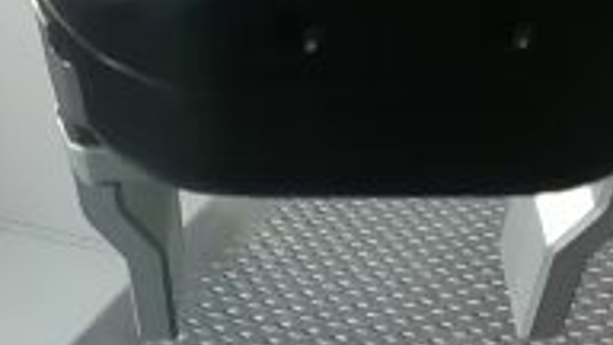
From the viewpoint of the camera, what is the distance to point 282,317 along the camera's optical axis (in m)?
0.65

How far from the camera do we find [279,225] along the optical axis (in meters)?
0.75

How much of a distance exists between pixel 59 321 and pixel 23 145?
0.37 metres

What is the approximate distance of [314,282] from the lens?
687 mm

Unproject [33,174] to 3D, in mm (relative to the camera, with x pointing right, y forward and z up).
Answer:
(-546, 1938, -3)

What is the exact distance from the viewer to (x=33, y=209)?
1982mm

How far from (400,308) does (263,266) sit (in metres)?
0.11

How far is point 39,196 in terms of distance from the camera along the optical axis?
1961 mm

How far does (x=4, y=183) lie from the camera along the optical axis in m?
1.98

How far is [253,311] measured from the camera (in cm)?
65.6

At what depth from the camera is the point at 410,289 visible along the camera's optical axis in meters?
0.68

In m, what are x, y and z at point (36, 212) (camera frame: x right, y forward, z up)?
(-0.556, 1.986, -0.081)

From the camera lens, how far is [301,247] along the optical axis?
2.384 feet

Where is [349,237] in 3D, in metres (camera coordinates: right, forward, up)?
(0.033, 0.739, -0.050)
